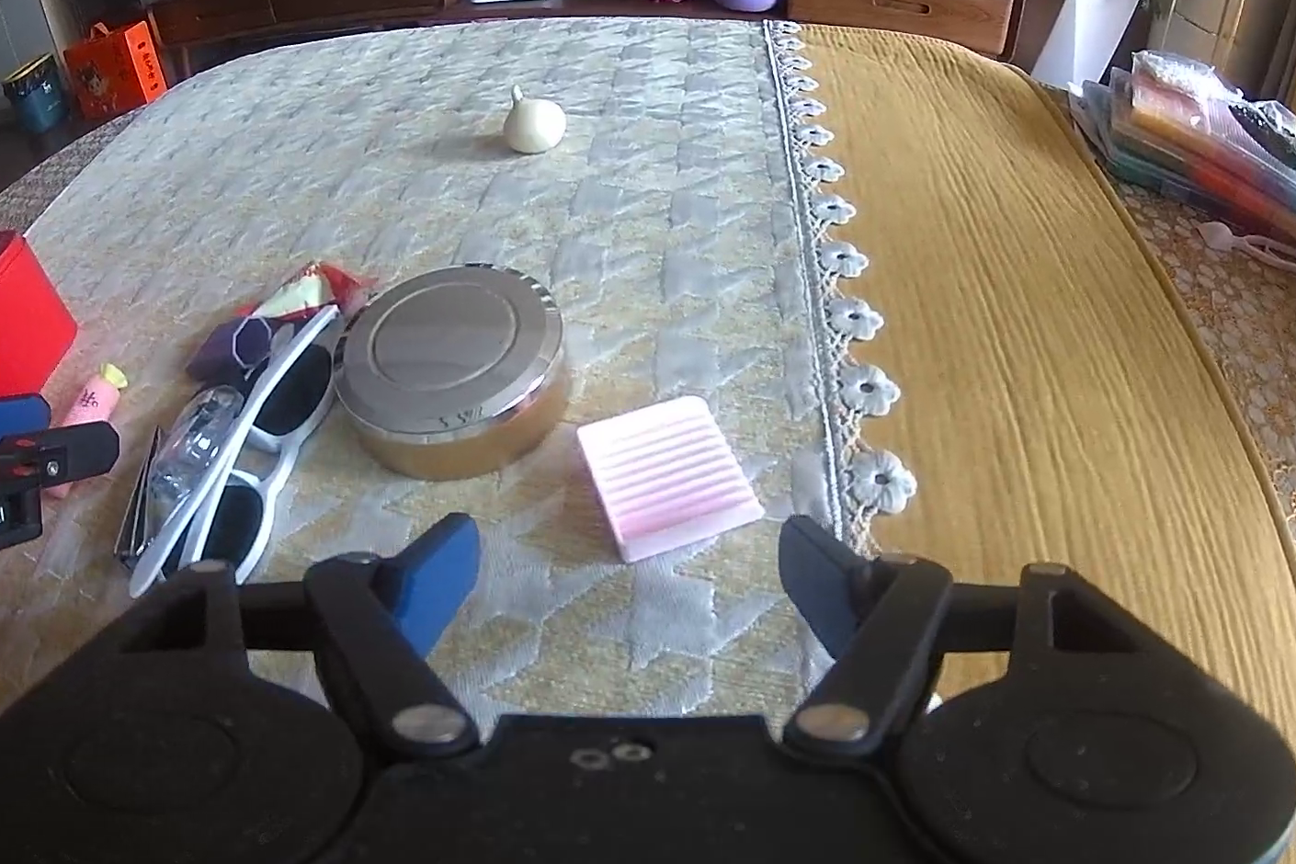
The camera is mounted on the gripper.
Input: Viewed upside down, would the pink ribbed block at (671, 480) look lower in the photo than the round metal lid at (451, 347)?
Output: No
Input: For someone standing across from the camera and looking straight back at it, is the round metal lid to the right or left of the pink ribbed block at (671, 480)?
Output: Right
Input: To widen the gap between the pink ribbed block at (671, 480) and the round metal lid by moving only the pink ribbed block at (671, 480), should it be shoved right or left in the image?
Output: Right
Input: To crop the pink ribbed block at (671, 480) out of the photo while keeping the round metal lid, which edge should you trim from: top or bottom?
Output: Bottom
